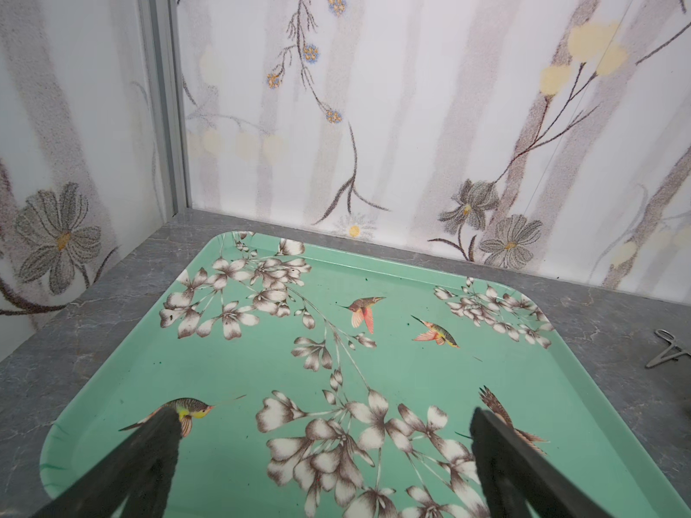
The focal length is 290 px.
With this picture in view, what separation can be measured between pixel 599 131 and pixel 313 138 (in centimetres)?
43.7

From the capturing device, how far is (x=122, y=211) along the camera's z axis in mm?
378

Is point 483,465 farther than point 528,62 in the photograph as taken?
No

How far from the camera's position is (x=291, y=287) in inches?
13.83

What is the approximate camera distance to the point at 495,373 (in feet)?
1.02

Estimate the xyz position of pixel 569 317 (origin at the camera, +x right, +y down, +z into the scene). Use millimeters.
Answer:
(320, 79, 438)

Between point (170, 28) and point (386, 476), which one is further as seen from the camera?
point (170, 28)

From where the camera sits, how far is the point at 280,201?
0.51m

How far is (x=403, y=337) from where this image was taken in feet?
1.06

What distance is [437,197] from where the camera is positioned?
0.51 metres

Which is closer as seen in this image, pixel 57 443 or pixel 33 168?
pixel 57 443

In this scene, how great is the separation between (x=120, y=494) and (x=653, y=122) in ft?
2.27

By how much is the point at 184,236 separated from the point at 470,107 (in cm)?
45.8

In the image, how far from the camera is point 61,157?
0.920ft

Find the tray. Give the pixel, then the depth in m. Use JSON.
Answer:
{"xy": [218, 367], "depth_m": 0.246}

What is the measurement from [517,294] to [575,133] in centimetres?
25.6

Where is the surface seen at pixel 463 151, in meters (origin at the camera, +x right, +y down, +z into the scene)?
(0.188, -0.161, 0.476)

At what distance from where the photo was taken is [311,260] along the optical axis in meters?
0.41
